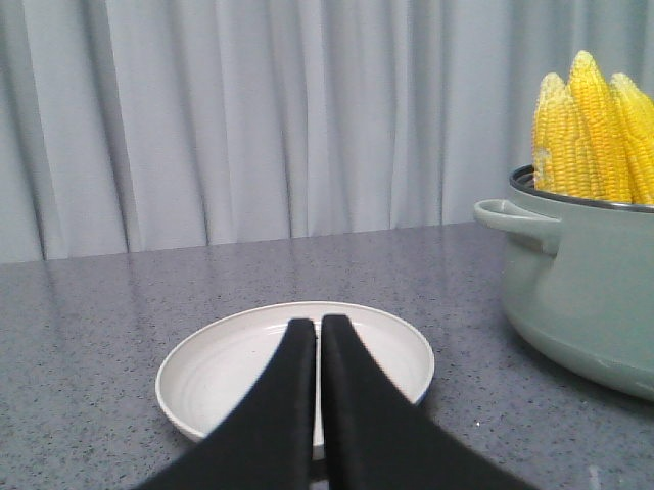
In the gripper's own frame, what is the left/right and up/down move toward the cream plate, in mm? -> left by 75 and down by 174
State whether the sage-green lidless pot appears left or right of the gripper. -> right
How far does the hand need to go straight ahead to be even with the cream plate, in mm? -> 216
